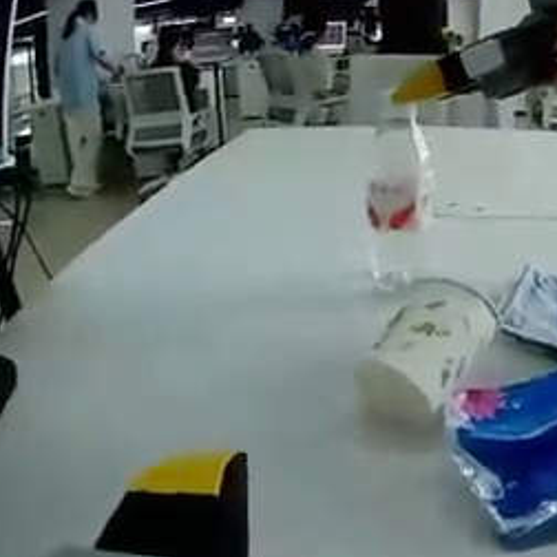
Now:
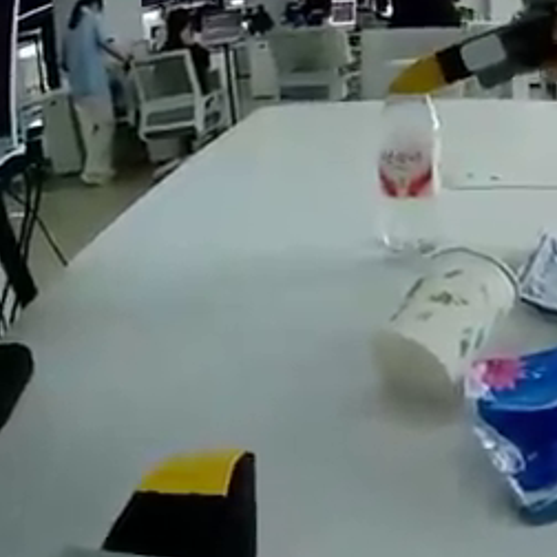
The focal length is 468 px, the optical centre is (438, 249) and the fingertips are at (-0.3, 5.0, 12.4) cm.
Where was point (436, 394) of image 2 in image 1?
[417, 423]
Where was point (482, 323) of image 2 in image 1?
[464, 354]
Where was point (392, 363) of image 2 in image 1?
[374, 392]
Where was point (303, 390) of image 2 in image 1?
[286, 415]
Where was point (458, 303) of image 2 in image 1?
[440, 334]
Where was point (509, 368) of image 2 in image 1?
[489, 397]
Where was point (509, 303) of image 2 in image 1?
[490, 334]
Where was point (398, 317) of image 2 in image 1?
[381, 346]
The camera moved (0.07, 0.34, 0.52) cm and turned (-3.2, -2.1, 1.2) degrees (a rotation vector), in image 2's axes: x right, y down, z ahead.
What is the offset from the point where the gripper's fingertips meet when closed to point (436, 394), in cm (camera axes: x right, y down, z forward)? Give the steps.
Match in image 1: (417, 423)
Lens distortion: small
With the camera's turn undone = (417, 423) rotated by (3.2, 2.1, -1.2) degrees = (438, 394)
Parallax in x = 438 − 436 = 2 px, too small to triangulate
Depth by eye ≈ 27.4 cm
Right of the camera ≈ -0.1 cm
Down from the camera ≈ 8.8 cm
From the fingertips = (right, down, depth) − fingertips = (-0.1, 8.8, 27.4) − (-0.3, 5.0, 12.4) = (0.2, 3.8, 15.0) cm
Would the fingertips close on that exact spot? no
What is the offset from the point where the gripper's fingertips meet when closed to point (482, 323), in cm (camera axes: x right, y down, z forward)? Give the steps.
Match in image 1: (464, 354)
Lens distortion: small
With the camera's turn undone = (464, 354) rotated by (3.2, 2.1, -1.2) degrees = (483, 326)
Parallax in y = 326 − 323 = 3 px, too small to triangulate
Depth by eye ≈ 27.2 cm
Right of the camera = (x − centre x) × depth / focal length = (482 − 438) × 27.2 / 468 = 2.6 cm
Down from the camera = (y − centre y) × depth / focal length = (323 − 249) × 27.2 / 468 = 4.3 cm
From the fingertips = (right, down, depth) − fingertips = (2.6, 4.3, 27.2) − (-0.3, 5.0, 12.4) = (2.9, -0.7, 14.8) cm
Would the fingertips close on that exact spot? no
